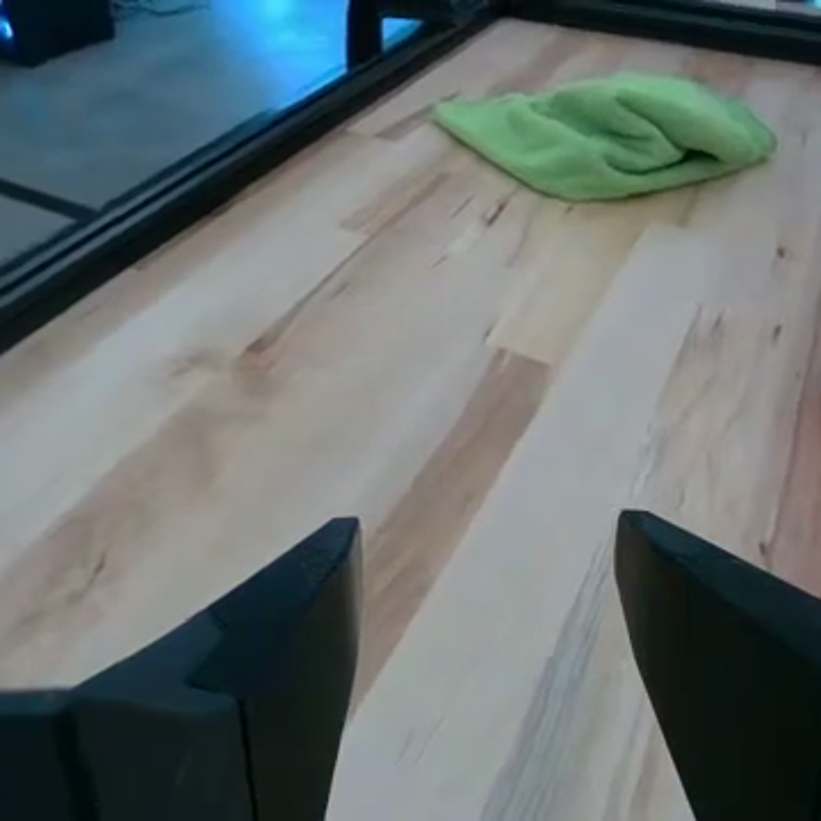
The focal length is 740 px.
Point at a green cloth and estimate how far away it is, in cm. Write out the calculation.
Location: (626, 135)
Endpoints: (484, 157), (754, 115)
Apparent span = √((754 - 484)² + (157 - 115)²) = 273 px
True span ≈ 17.3 cm
Depth = focal length · true span / apparent span = 740 · 17.3 / 273 = 46.9 cm
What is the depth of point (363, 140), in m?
0.497
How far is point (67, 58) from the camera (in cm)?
300.6
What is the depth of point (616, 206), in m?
0.434
